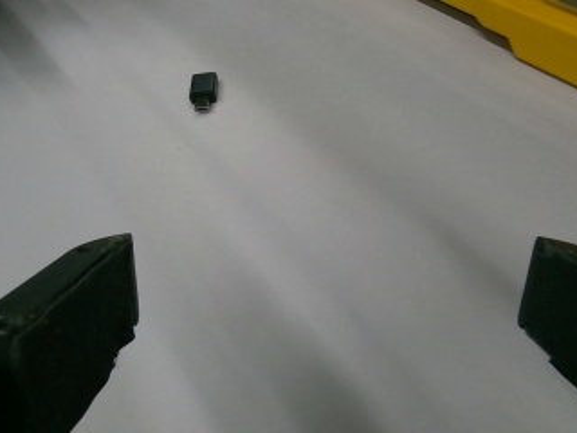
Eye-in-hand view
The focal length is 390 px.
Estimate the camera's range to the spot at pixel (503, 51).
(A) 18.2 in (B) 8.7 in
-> B
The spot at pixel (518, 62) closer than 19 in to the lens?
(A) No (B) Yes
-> B
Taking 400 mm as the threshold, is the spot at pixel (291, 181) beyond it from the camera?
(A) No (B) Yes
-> A
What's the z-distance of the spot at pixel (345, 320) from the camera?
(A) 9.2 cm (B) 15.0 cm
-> B
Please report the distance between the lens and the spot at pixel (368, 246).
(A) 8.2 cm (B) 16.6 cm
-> B
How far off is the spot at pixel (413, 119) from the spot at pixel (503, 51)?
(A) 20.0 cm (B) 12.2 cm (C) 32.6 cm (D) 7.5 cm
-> D
